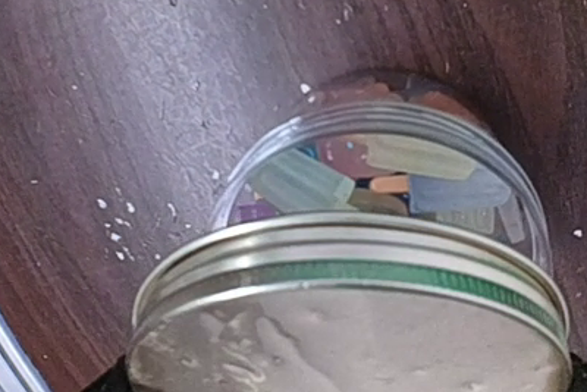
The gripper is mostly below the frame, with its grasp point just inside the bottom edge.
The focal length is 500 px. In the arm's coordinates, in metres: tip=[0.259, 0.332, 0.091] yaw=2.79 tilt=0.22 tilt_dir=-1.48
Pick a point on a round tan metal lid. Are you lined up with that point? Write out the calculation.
Round tan metal lid: at (348, 356)
Where the gripper would land: (348, 391)
Offset right in the picture ~ 0.001 m
Offset up in the picture ~ 0.025 m
Picture right, in the arm's axes = (cos(yaw), sin(yaw)) = (cos(2.79), sin(2.79)) = (-0.939, 0.344)
Picture up, in the arm's axes = (-sin(yaw), cos(yaw)) = (-0.344, -0.939)
Move = offset right * picture right + offset up * picture up = 0.001 * (-0.939, 0.344) + 0.025 * (-0.344, -0.939) = (-0.010, -0.023) m
Target = tip + move = (0.259, 0.332) + (-0.010, -0.023) = (0.249, 0.309) m
Length of the move = sqrt((-0.010)**2 + (-0.023)**2) = 0.025 m
Lined up (within 0.02 m)? 0.025 >= 0.02, so no
